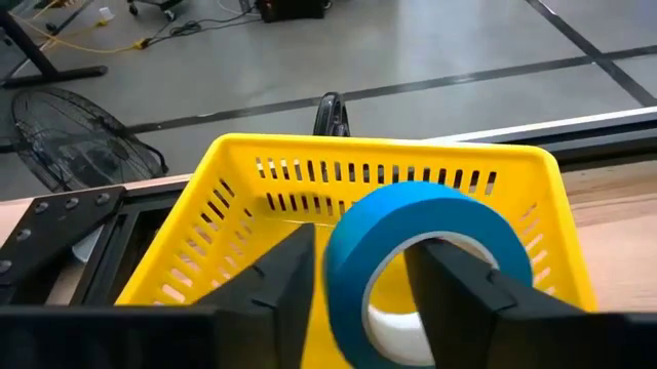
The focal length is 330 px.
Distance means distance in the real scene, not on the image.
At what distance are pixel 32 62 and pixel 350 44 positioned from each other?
214.4 centimetres

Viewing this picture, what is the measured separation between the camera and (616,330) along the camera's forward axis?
0.036m

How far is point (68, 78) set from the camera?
2260mm

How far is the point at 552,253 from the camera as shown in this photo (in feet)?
0.394

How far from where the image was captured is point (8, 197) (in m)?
1.548

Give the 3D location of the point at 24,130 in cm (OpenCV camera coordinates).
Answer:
(-82.8, -15.4, 88.7)

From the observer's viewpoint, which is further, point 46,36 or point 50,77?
point 46,36

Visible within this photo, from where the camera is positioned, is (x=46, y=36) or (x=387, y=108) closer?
(x=387, y=108)

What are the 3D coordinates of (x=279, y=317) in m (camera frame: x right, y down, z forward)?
(-0.009, 0.024, 0.060)

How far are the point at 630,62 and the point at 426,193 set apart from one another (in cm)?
214.8

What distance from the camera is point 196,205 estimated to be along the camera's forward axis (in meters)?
0.159

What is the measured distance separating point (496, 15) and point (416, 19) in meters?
0.482

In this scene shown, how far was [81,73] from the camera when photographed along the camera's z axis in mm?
2254

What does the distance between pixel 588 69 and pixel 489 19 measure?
0.678 metres

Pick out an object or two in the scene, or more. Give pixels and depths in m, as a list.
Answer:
- yellow basket (246, 163): 0.180 m
- blue tape roll (431, 209): 0.085 m

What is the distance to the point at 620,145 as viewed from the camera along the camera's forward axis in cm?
19.0

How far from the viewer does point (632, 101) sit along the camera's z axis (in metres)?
1.406

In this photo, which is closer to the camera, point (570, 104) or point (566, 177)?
point (566, 177)
